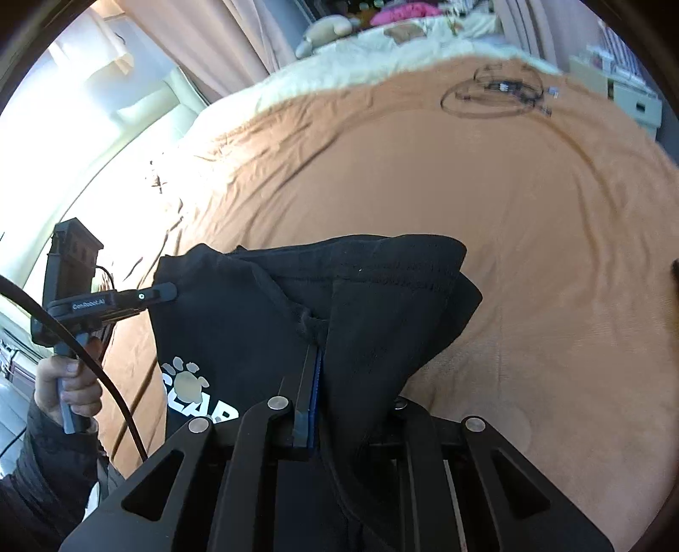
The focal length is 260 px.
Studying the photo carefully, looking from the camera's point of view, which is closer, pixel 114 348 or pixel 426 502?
pixel 426 502

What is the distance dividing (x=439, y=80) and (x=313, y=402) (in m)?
0.584

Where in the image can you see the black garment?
[255, 323]

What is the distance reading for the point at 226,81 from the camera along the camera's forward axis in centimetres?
104.0

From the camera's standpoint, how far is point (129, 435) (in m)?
0.316

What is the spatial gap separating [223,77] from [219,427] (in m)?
1.618

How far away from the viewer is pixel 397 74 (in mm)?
458

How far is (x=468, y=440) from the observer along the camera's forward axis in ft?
0.202

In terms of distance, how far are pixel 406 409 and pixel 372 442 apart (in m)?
0.016

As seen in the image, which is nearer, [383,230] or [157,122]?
[383,230]

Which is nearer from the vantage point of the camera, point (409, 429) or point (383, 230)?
point (409, 429)

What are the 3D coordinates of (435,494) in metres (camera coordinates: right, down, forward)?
(0.023, 0.049, 0.045)

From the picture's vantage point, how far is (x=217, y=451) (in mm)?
65

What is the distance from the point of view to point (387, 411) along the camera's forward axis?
0.084 metres

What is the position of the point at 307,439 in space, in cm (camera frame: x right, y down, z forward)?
(-0.8, 4.6, 7.0)

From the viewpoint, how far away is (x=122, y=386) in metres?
0.413

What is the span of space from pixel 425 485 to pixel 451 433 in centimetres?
2.7

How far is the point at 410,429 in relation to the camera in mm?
70
